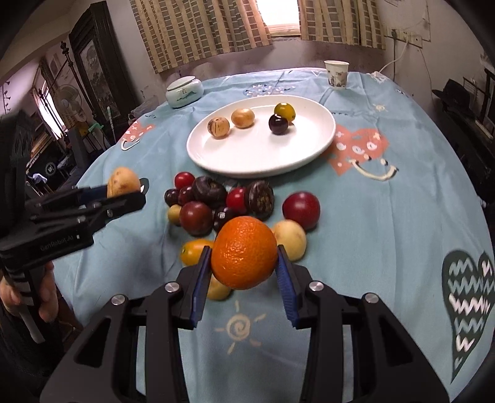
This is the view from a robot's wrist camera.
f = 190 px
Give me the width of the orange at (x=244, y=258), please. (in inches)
1.4in.
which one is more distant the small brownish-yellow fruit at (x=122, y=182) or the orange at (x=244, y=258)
The small brownish-yellow fruit.
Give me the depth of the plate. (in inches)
11.7in.
